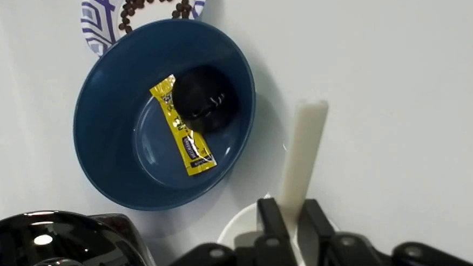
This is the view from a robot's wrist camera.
[request] How far away does the yellow packet sit from the point where this was shot?
(A) 189.9 centimeters
(B) 112.2 centimeters
(C) 66.3 centimeters
(D) 39.1 centimeters
[reply] D
[request] Give your best guess for how wide the blue bowl at (130, 161) is.
(A) 17.7 centimeters
(B) 26.3 centimeters
(C) 12.0 centimeters
(D) 8.1 centimeters
[reply] A
